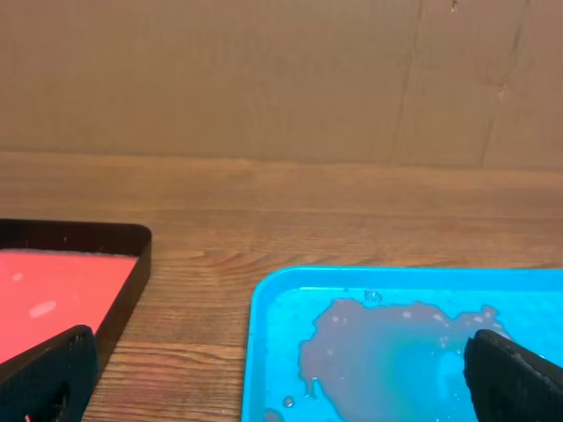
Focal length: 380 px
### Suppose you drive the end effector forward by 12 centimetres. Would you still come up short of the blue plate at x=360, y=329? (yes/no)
yes

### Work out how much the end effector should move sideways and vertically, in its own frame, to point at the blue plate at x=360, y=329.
right: 6.4 centimetres and down: 15.2 centimetres

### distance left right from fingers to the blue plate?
right: 6.4 centimetres

